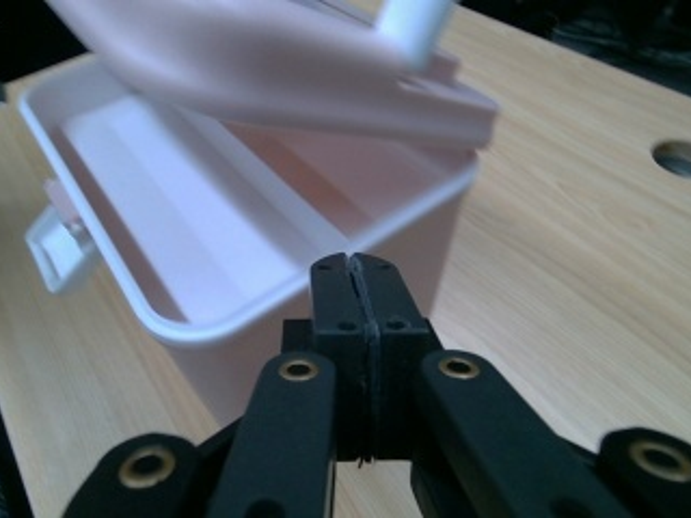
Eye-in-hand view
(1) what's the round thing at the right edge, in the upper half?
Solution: a round hole in the tabletop
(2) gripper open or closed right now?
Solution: closed
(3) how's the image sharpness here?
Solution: soft, somewhat blurry
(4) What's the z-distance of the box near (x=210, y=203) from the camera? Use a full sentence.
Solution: The box near (x=210, y=203) has a depth from the camera of 9.1 inches.
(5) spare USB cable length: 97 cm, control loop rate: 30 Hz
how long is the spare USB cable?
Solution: The spare USB cable is 97 cm long.
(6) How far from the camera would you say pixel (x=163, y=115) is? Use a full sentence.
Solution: The range from the camera to pixel (x=163, y=115) is 10.9 inches.
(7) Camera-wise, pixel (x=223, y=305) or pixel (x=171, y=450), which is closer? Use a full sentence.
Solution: Comparing how far pixel (x=223, y=305) and pixel (x=171, y=450) are from the camera, the nearer is pixel (x=171, y=450).
